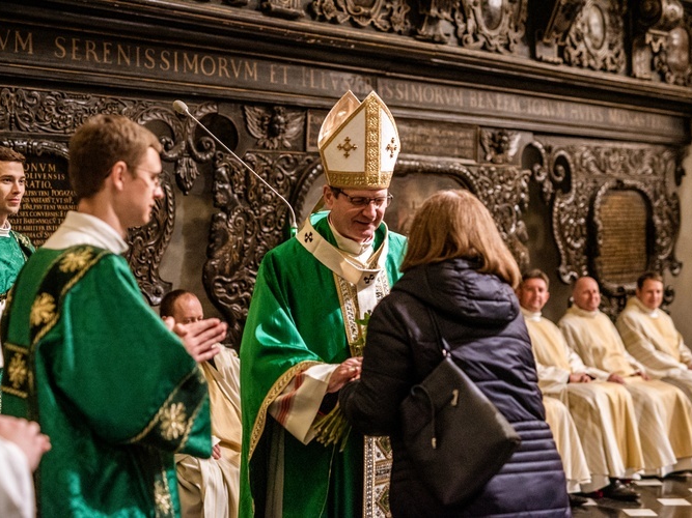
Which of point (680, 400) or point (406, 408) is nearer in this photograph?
point (406, 408)

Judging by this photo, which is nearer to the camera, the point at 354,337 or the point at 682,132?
the point at 354,337

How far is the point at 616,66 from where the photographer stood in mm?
8944

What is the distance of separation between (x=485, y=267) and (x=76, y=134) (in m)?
1.22

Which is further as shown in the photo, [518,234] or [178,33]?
[518,234]

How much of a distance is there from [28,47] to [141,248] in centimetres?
137

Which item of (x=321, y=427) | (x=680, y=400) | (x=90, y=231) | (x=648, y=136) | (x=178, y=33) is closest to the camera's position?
(x=90, y=231)

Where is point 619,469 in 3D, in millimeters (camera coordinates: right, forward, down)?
(2111, 7020, 1627)

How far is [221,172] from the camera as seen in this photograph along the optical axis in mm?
6181

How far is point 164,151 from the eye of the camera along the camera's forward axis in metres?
5.94

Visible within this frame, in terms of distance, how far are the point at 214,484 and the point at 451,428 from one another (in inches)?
95.8

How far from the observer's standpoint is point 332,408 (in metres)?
3.47

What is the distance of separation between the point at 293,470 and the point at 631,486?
4521mm

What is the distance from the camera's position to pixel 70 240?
8.04 feet

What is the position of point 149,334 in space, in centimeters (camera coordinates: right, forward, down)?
(-51, 239, 20)

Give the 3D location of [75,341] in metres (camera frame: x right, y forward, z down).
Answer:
(-0.69, 2.36, 0.21)

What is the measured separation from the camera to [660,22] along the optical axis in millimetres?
8843

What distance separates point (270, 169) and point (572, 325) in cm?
325

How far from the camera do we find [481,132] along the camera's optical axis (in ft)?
25.7

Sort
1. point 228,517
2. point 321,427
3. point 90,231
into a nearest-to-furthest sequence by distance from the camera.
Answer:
point 90,231
point 321,427
point 228,517

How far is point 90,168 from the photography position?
244cm

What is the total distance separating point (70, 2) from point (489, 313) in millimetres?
3701

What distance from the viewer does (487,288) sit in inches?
106
